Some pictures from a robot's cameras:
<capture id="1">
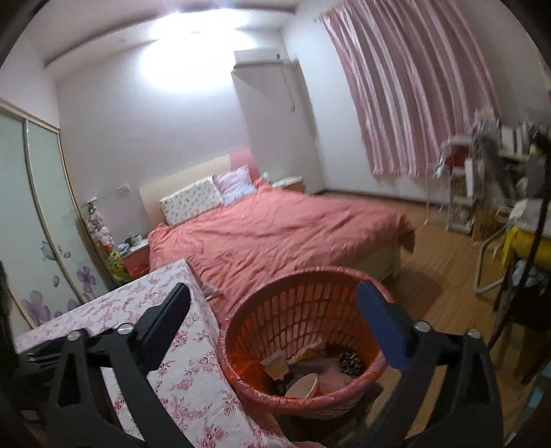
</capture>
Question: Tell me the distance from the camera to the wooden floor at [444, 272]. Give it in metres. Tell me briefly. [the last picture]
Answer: Looks like 1.06 m.

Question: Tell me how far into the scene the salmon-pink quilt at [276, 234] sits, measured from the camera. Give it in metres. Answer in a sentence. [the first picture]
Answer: I'd say 1.28 m.

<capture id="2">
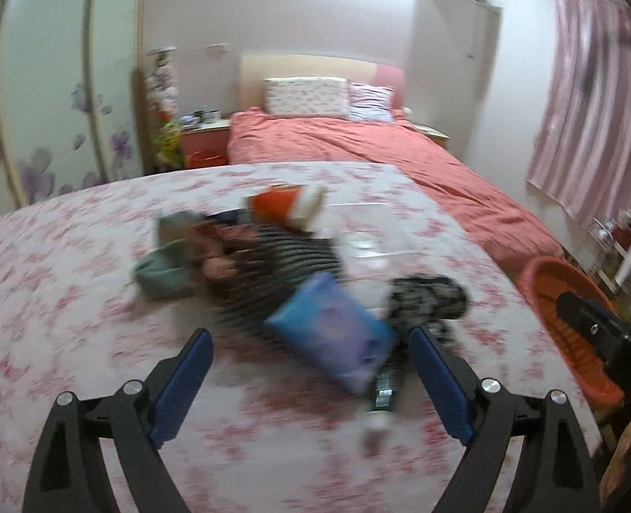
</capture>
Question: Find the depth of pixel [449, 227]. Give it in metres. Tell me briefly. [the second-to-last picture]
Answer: 1.42 m.

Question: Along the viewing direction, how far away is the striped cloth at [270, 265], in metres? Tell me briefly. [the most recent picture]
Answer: Depth: 0.20 m.

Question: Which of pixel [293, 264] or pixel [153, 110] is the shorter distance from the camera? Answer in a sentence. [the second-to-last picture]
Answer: Pixel [293, 264] is closer.

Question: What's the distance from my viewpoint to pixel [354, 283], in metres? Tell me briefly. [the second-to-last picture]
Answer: Estimated at 0.39 m.

